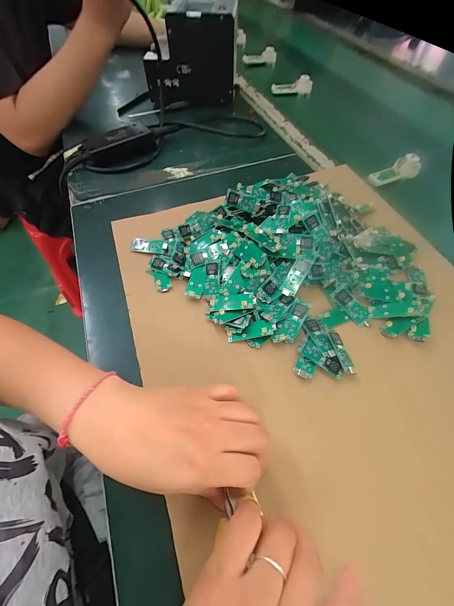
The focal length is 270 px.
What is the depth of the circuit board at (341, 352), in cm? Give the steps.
Opposite edges: (329, 328), (352, 374)
True size: about 5.2 cm
Apparent size = sqrt((352 - 329)^2 + (374 - 328)^2) = 51 px
Depth = focal length * true size / apparent size = 270 * 5.2 / 51 = 27.5 cm
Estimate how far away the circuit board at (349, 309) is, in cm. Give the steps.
Opposite edges: (337, 292), (369, 325)
True size: about 5.1 cm
Apparent size = sqrt((369 - 337)^2 + (325 - 292)^2) = 46 px
Depth = focal length * true size / apparent size = 270 * 5.1 / 46 = 29.9 cm
